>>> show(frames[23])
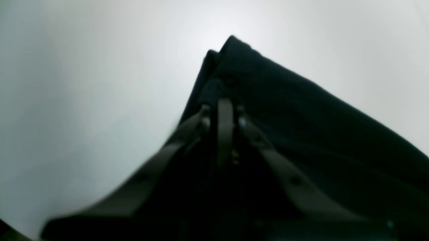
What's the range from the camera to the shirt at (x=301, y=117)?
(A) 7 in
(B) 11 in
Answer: A
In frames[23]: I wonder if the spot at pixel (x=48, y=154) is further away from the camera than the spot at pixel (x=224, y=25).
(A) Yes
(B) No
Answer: B
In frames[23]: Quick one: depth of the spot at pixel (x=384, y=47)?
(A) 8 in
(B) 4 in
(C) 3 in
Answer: A
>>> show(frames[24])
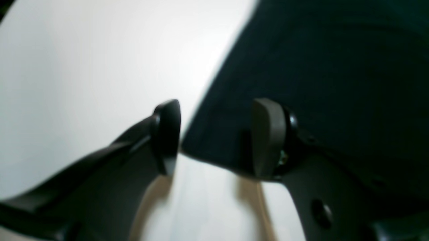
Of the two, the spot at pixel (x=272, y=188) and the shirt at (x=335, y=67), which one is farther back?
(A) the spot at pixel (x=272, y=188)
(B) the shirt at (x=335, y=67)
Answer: B
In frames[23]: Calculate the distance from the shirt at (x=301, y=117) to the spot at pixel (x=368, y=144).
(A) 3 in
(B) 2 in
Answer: A
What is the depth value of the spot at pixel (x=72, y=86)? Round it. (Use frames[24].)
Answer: 6 in
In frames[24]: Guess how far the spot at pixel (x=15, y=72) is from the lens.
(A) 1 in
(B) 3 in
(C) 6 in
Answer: C
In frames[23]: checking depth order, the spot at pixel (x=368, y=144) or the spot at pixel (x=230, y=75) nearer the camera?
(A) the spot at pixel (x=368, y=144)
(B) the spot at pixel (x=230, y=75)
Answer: B
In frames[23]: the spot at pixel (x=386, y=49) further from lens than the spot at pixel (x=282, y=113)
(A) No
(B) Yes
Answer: B
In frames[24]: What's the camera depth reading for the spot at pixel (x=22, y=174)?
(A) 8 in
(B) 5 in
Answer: B
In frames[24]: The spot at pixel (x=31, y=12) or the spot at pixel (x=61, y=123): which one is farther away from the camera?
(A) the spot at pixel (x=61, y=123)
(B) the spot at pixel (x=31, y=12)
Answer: B
